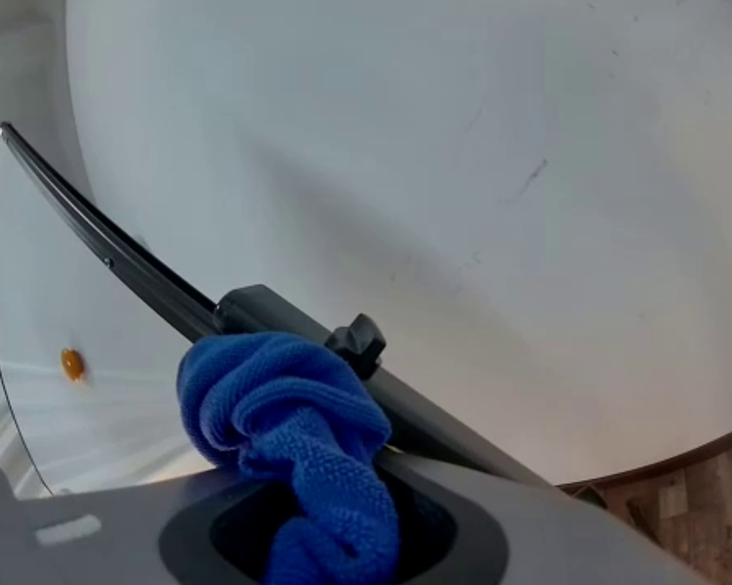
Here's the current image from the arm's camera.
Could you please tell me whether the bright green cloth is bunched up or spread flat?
The cloth is actually blue rather than green, and it is bunched up.
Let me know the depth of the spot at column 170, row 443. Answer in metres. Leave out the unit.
1.722
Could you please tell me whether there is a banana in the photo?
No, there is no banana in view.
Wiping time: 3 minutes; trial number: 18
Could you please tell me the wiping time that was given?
3 minutes.
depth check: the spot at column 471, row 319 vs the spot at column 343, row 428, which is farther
spot at column 471, row 319
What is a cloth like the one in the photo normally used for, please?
Wiping and cleaning surfaces.
